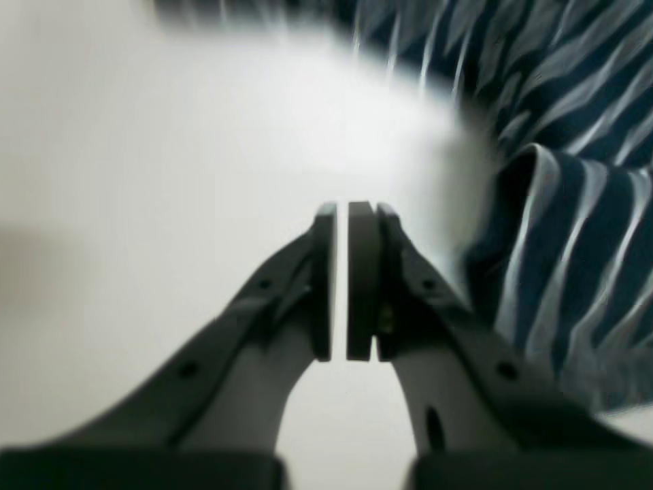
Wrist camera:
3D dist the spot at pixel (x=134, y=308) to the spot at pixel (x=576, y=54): 35 centimeters
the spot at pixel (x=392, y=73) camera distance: 26 centimeters
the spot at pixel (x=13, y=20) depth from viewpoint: 24 centimeters
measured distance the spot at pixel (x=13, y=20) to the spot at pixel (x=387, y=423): 33 centimeters
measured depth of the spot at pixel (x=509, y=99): 26 centimeters
